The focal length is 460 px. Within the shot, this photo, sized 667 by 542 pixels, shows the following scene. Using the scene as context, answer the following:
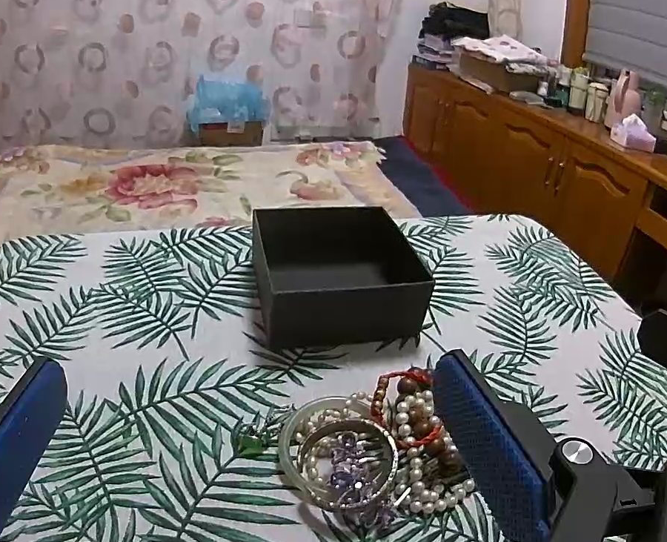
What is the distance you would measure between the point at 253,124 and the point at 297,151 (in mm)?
632

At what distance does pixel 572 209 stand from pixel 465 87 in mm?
804

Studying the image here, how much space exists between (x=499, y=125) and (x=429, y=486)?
1769 mm

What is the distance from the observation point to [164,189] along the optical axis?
119.8 cm

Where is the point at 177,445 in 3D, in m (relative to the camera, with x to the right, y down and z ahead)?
(-0.094, 0.113, 0.263)

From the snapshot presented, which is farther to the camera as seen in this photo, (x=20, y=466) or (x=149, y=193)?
(x=149, y=193)

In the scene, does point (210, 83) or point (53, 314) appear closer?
point (53, 314)

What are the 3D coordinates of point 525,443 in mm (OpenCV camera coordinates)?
(39, 34, 81)

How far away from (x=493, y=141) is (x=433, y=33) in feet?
2.544

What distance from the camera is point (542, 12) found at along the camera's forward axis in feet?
5.937

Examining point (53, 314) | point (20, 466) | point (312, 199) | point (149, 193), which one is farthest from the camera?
point (312, 199)

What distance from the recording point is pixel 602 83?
1567 mm

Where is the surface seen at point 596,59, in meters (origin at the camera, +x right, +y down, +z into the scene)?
(1.251, -0.900, 1.671)

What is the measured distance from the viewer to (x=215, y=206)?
1.166 meters

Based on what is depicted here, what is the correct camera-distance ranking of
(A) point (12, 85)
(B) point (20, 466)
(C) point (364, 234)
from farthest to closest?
(A) point (12, 85), (C) point (364, 234), (B) point (20, 466)

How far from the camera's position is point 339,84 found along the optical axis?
2202 millimetres

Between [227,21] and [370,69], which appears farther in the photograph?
[370,69]

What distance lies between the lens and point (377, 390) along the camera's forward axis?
11.48 inches

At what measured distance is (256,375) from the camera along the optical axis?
12.80 inches

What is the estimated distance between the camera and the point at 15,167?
3.669 feet

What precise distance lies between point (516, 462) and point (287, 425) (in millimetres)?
216

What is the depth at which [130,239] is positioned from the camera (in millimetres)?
449

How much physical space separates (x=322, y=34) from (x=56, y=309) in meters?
2.097
